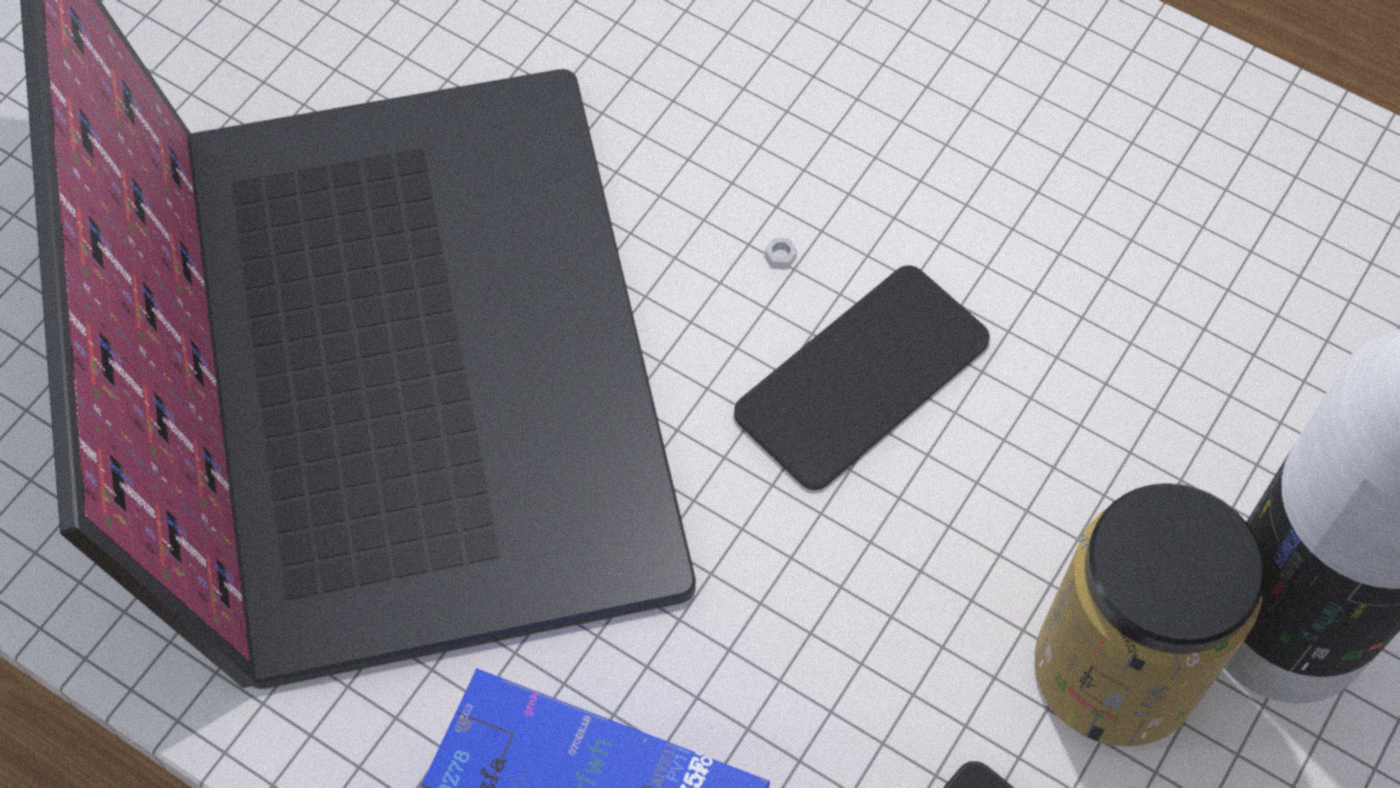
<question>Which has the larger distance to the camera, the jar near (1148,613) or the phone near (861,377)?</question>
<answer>phone</answer>
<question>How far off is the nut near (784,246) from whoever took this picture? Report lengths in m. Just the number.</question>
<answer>1.113</answer>
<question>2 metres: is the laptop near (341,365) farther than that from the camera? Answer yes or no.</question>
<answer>no</answer>
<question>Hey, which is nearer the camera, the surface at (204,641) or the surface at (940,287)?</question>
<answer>surface at (204,641)</answer>
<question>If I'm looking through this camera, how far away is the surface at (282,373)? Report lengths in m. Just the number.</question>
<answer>1.064</answer>
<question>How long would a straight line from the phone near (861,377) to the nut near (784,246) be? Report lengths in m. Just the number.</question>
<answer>0.096</answer>
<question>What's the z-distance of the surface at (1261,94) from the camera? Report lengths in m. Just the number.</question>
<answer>1.170</answer>
